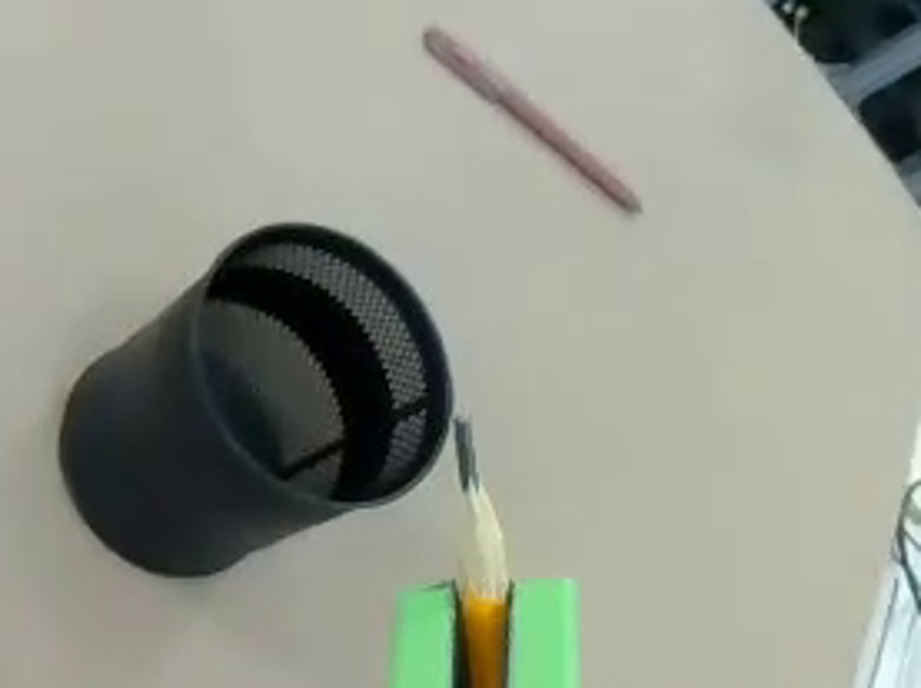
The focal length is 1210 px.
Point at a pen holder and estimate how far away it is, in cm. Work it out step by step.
Location: (280, 403)
Endpoints: (109, 546), (411, 290)
Size in pixels = sqrt((411 - 109)^2 + (546 - 290)^2) = 396 px
Physical size: about 12.4 cm
Distance from the camera = focal length * physical size / size in pixels = 1210 * 12.4 / 396 = 37.9 cm
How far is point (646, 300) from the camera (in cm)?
58.3
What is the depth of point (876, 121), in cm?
253.3
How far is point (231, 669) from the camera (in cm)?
38.1
